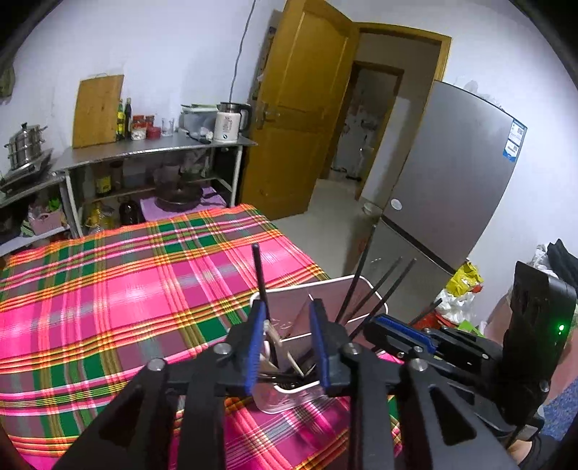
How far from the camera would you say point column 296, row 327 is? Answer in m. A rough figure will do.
0.26 metres from the camera.

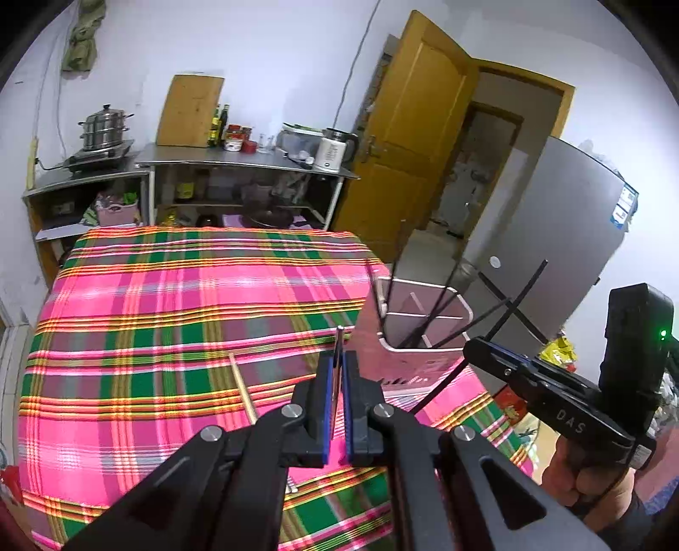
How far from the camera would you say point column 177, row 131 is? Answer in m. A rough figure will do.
1.05 metres from the camera.

